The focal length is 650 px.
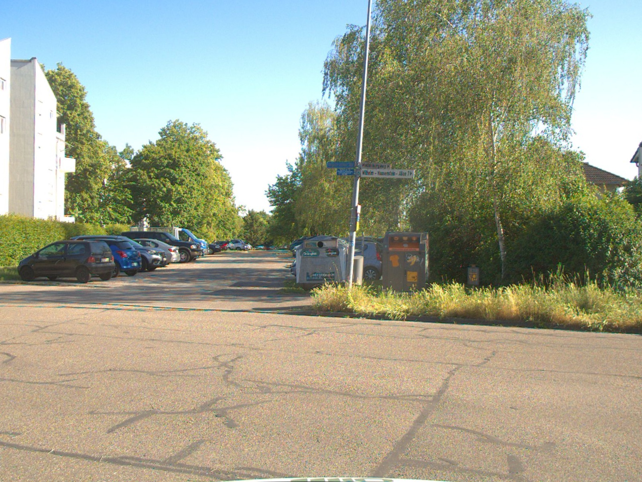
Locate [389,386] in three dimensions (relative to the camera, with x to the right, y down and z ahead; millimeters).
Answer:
(748, 1527, 7168)

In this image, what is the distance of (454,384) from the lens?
7.46 m

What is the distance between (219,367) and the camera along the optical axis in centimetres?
824

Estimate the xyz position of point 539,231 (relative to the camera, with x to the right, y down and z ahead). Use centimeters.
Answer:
(620, -26, 1855)

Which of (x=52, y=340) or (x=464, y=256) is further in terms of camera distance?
(x=464, y=256)

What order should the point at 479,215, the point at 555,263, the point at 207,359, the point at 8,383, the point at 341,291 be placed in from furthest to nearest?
the point at 479,215, the point at 555,263, the point at 341,291, the point at 207,359, the point at 8,383

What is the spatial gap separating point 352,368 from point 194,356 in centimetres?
228

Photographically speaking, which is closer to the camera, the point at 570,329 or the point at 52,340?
the point at 52,340

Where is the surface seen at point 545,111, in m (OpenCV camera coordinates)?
(8.44, -4.63, 24.45)

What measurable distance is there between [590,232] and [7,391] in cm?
1525

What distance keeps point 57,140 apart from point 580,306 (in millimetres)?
56300

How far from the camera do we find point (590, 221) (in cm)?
1784

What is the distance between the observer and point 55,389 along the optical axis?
22.8 feet

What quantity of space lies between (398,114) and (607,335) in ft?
47.1

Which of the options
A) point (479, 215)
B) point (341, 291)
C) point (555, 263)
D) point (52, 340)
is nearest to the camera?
point (52, 340)

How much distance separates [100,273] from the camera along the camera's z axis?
77.6ft

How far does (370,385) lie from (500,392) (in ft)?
4.56

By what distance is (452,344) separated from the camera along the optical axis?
1045cm

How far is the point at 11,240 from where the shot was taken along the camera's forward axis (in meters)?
32.2

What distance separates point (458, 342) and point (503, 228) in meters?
9.67

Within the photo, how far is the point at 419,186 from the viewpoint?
25044mm

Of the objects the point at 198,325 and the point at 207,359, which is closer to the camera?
the point at 207,359

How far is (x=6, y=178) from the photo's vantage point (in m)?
49.2
